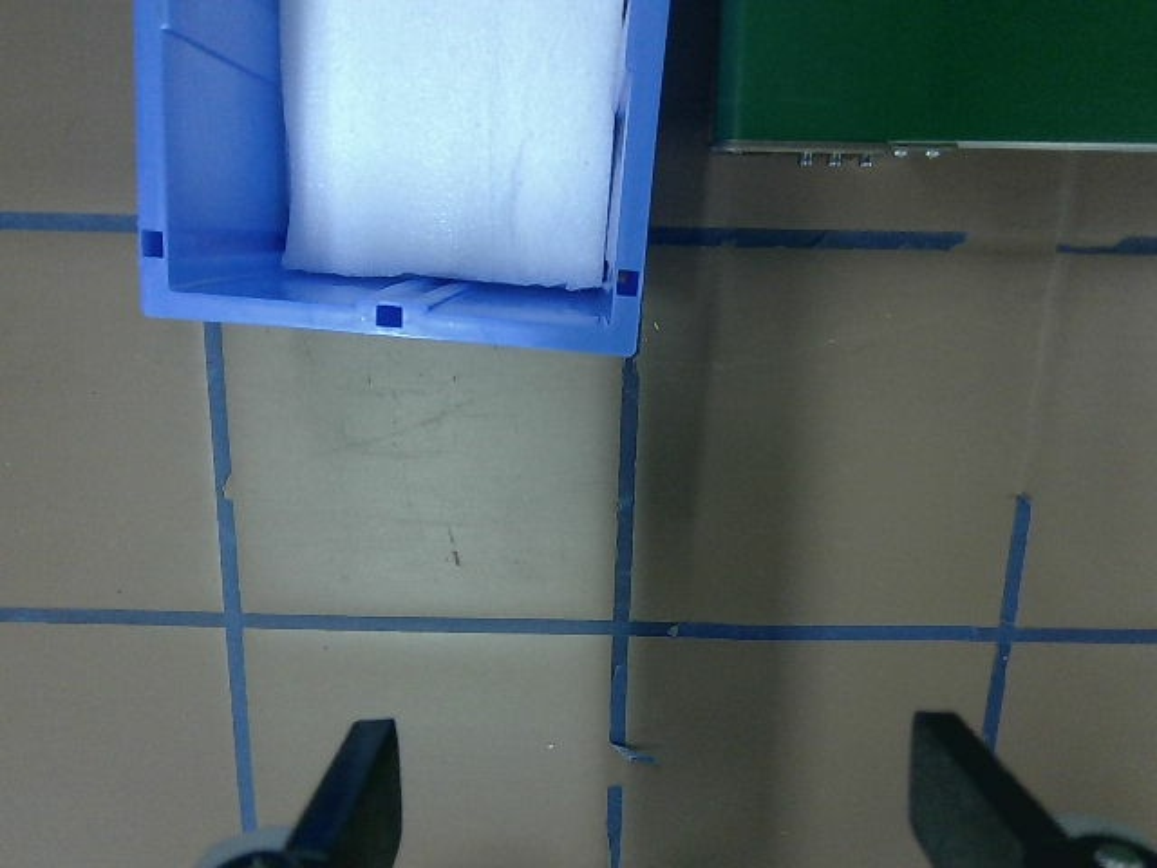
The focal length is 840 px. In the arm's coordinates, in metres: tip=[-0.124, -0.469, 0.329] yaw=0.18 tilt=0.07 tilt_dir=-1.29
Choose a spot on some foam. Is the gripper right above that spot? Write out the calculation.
Foam: pixel (452, 122)
Going straight down, the gripper lands at: (603, 427)
Error right in the picture ≈ -0.074 m
Error up in the picture ≈ 0.165 m
Picture right, in the arm's axes = (cos(yaw), sin(yaw)) = (cos(0.18), sin(0.18)) = (0.984, 0.179)
Picture up, in the arm's axes = (-sin(yaw), cos(yaw)) = (-0.179, 0.984)
Move = error right × picture right + error up × picture up = -0.074 × (0.984, 0.179) + 0.165 × (-0.179, 0.984) = (-0.102, 0.149) m
Target = tip + move = (-0.124, -0.469) + (-0.102, 0.149) = (-0.226, -0.320) m
Length of the move = √((-0.102)² + 0.149²) = 0.181 m
Lined up (within 0.02 m)? 0.181 ≥ 0.02, so no
